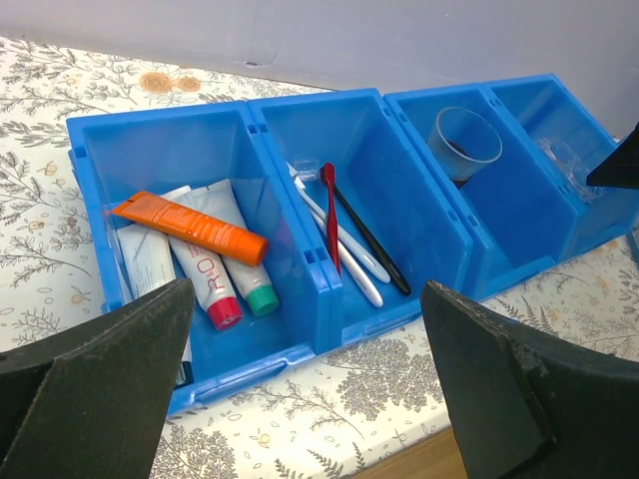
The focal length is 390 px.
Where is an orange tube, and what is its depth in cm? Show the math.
Location: (176, 220)
Edge pixels: (186, 240), (196, 212)
Apparent span = sqrt((196 - 186)^2 + (240 - 212)^2) = 30 px
Real span: about 2.8 cm
Distance from the camera = focal length * real span / apparent span = 390 * 2.8 / 30 = 36.4 cm
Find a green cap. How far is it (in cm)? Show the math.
Location: (263, 299)
Edge pixels: (249, 307), (275, 294)
Apparent span = sqrt((275 - 249)^2 + (307 - 294)^2) = 29 px
Real span: about 2.7 cm
Distance from the camera = focal length * real span / apparent span = 390 * 2.7 / 29 = 36.3 cm
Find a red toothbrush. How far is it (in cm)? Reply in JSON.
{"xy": [329, 169], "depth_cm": 45.8}
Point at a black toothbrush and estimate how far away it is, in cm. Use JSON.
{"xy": [395, 274], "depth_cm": 43.9}
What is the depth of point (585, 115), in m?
0.521
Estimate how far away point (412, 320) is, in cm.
39.6
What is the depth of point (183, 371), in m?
0.319
